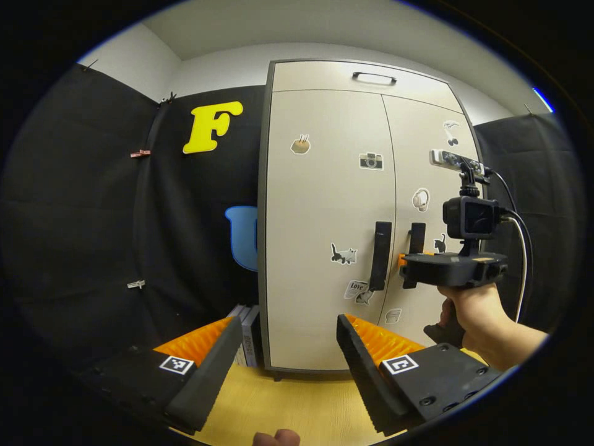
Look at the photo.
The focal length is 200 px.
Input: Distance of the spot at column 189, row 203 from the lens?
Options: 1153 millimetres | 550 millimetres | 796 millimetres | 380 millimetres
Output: 796 millimetres
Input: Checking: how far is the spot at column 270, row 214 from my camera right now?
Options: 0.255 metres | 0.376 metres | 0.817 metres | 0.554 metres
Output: 0.376 metres
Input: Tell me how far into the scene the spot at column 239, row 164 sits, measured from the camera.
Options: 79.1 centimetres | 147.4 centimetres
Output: 79.1 centimetres
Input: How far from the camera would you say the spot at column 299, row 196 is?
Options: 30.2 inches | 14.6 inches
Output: 14.6 inches
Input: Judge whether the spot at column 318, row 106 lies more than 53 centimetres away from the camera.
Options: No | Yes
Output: No
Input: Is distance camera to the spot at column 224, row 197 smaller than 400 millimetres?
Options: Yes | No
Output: No
